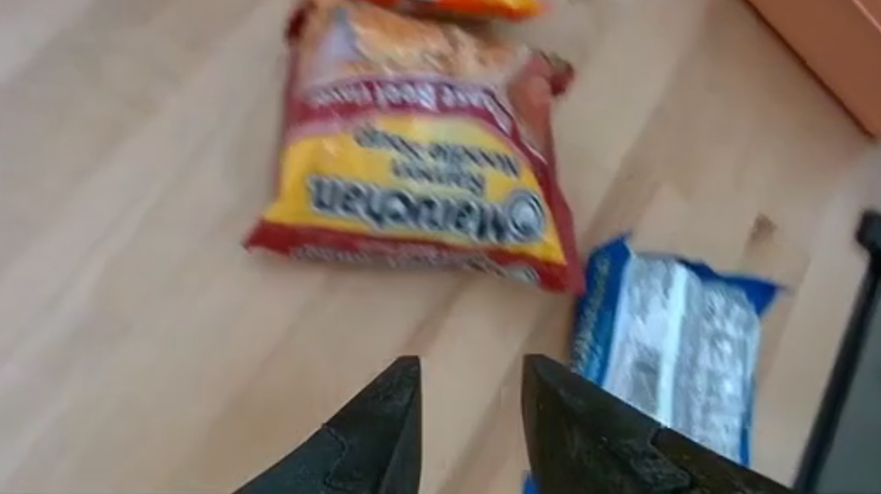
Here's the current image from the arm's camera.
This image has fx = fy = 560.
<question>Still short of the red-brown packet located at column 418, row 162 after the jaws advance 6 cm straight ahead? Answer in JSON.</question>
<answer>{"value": true}</answer>
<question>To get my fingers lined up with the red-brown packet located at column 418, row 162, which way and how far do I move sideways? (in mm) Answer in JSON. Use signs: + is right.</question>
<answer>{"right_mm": -12}</answer>
